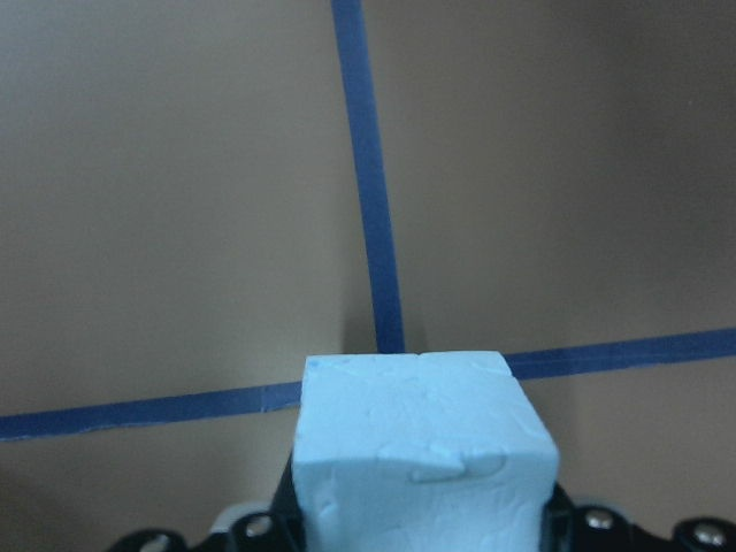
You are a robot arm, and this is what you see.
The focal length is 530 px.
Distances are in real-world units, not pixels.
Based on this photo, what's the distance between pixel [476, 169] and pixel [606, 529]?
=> around 12.0 cm
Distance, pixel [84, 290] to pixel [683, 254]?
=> around 21.7 cm
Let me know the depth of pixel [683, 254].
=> around 18.4 cm
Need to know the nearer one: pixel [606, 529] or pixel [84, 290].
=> pixel [606, 529]
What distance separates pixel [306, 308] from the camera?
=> around 19.5 cm
